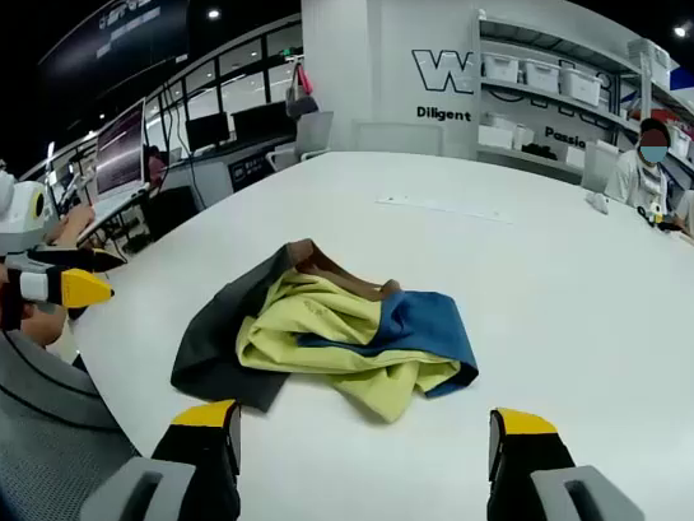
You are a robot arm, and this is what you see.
[request] Of the garment located at (344,331) and the white table located at (548,274), which is a longer way from the camera?
[reply] The white table
[request] Of pixel (341,322) and pixel (432,298), which is a longer way from the camera?
[reply] Pixel (432,298)
[request] Of pixel (405,108) and pixel (292,405), which is a longer way from the camera?
[reply] Pixel (405,108)
[request] Of pixel (257,422) and pixel (144,350), which is a longer way from the camera?
[reply] Pixel (144,350)
[request] What's the depth to pixel (585,339) (centimeters)?
[reply] About 20.2 cm
[request] Please compute the straight-line distance between the garment located at (344,331) and the white table located at (548,274). Answer in centimeters.
[reply] About 30.5 cm
